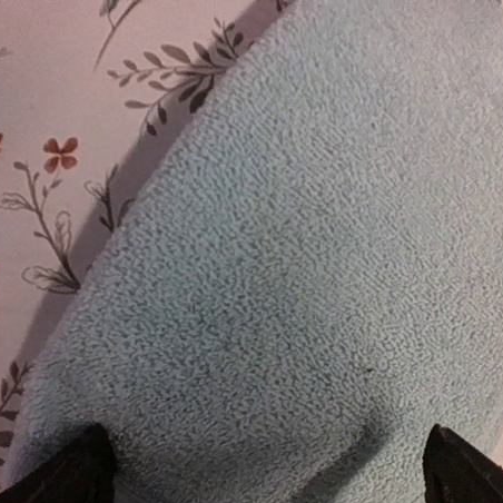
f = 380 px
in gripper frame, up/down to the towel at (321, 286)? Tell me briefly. Just 0.033 meters up.
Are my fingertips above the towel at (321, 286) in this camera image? No.
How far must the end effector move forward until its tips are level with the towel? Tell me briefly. Around 0.033 meters to go.
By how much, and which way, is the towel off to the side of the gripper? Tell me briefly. Roughly 0.015 meters to the right.
